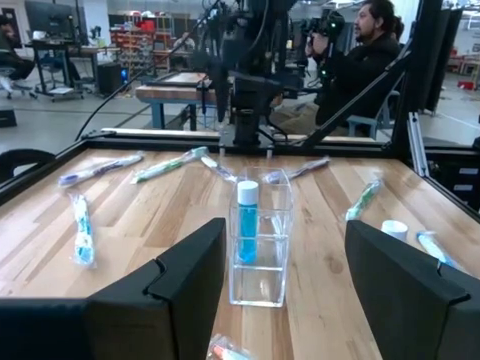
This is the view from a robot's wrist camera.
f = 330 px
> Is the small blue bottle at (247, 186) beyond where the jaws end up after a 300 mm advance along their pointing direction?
No.
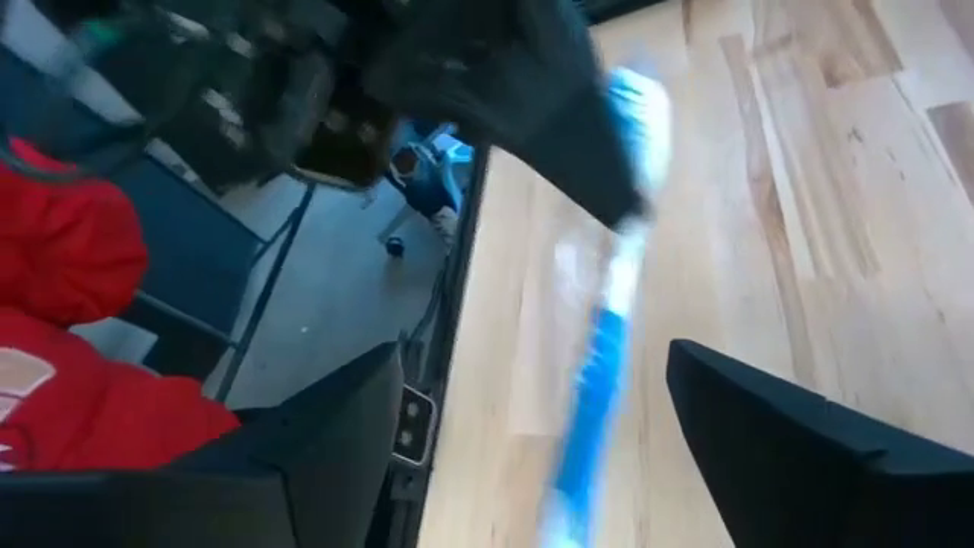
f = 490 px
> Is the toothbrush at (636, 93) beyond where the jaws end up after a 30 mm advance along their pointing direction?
Yes.
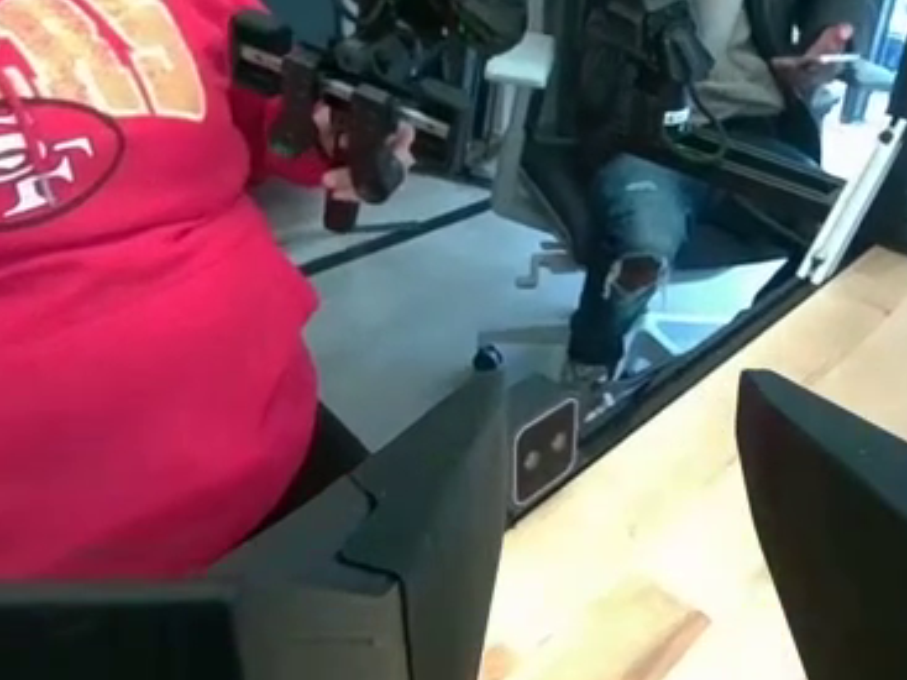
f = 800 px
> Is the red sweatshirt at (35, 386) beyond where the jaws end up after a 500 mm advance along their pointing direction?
No.
